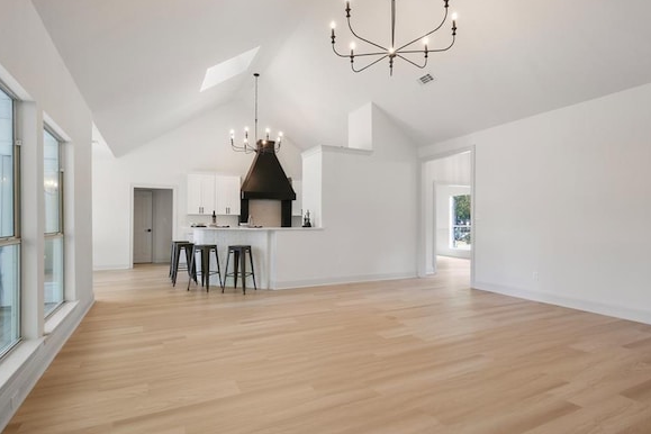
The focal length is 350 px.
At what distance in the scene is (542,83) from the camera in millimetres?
4510

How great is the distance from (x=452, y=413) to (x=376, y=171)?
5.08 meters

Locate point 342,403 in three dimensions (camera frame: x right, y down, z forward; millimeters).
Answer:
(99, 1114, 2077)

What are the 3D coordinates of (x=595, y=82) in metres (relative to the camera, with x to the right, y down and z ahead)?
(3.11, -1.55, 4.19)

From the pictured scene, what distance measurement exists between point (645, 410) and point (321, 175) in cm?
485

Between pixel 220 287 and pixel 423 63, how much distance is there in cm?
460

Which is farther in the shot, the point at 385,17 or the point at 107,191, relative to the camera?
the point at 107,191

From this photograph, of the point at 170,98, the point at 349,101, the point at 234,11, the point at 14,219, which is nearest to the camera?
the point at 14,219

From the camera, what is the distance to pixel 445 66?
496cm

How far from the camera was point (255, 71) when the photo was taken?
715cm

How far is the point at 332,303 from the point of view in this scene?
471cm

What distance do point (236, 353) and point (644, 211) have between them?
179 inches

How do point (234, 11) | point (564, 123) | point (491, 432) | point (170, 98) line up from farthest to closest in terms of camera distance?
point (170, 98), point (564, 123), point (234, 11), point (491, 432)

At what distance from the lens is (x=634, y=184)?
13.3ft

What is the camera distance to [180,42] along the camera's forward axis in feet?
12.4

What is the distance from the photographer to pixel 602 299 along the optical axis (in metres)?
4.30

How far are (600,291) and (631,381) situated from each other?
2.23 metres

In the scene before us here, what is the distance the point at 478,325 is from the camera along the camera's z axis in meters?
3.75

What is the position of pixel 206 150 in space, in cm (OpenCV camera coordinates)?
(-296, -165, 862)

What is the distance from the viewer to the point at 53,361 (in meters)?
2.58

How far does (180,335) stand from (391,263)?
4.40 metres

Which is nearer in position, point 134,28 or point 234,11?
point 134,28

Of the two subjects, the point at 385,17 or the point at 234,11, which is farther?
the point at 385,17
